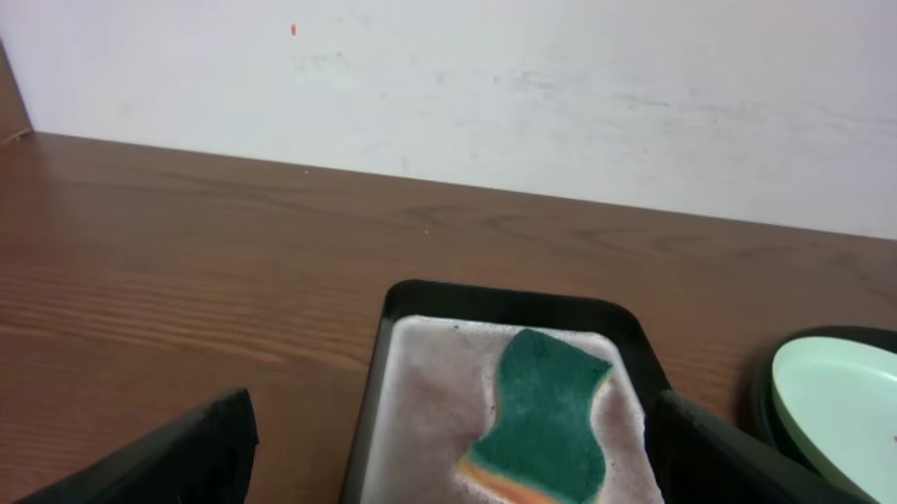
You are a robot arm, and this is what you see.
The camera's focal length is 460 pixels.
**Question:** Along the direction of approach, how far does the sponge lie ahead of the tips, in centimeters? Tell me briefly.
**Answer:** Around 9.7cm forward.

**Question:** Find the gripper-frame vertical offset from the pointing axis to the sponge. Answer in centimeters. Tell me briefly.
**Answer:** 13.3cm down.

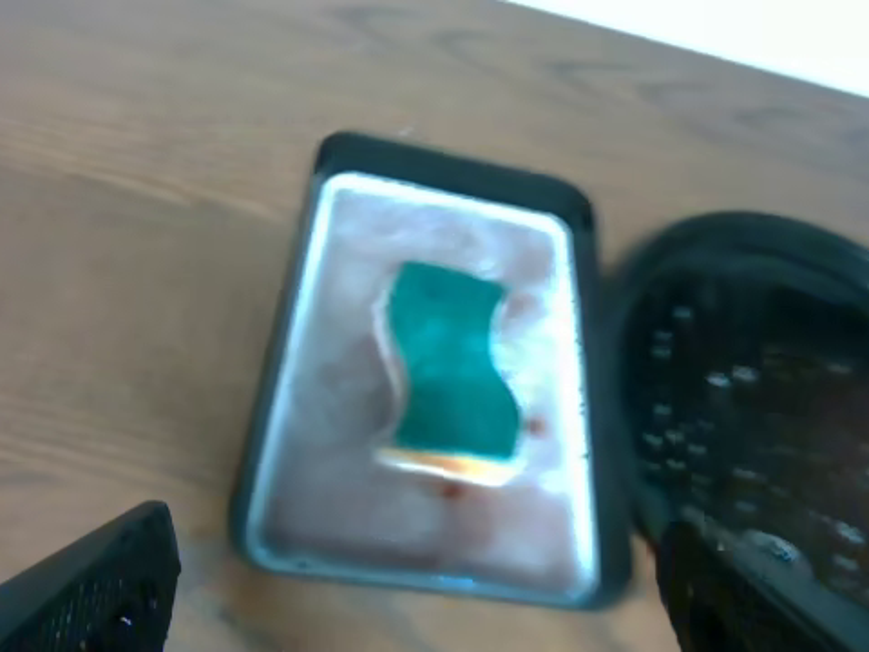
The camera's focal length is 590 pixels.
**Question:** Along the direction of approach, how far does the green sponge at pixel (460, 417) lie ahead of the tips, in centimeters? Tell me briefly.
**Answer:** Around 17.7cm forward.

